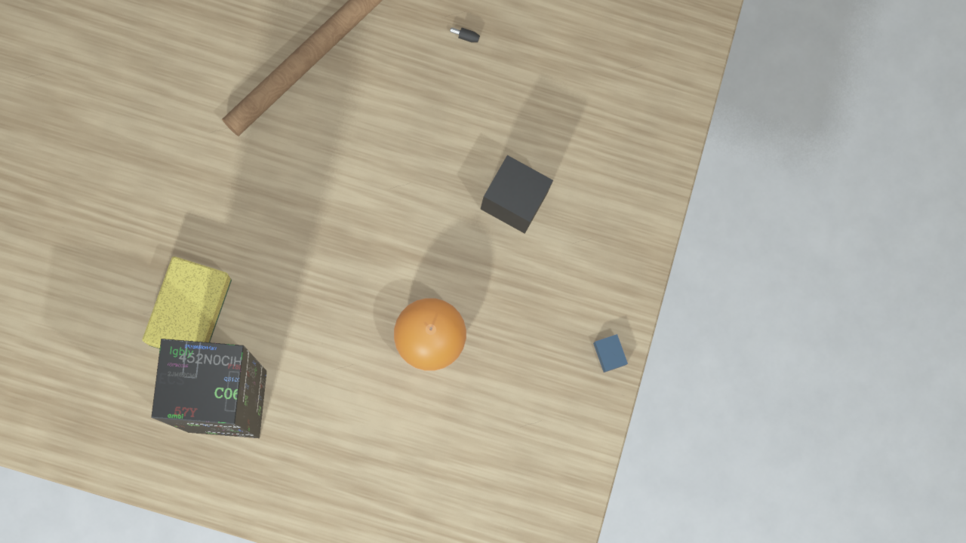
measured depth of the spot at pixel column 358, row 6 (feet) = 4.5
measured depth of the sponge at pixel column 187, row 303 (feet) = 4.3
measured depth of the box at pixel column 209, row 388 (feet) = 3.7
measured depth of the spot at pixel column 919, row 332 (feet) = 6.9
measured depth of the spot at pixel column 656, row 360 (feet) = 6.8
measured depth of the block at pixel column 610, row 353 (feet) = 4.4
the spot at pixel column 296, row 80 observed depth (feet) = 4.5
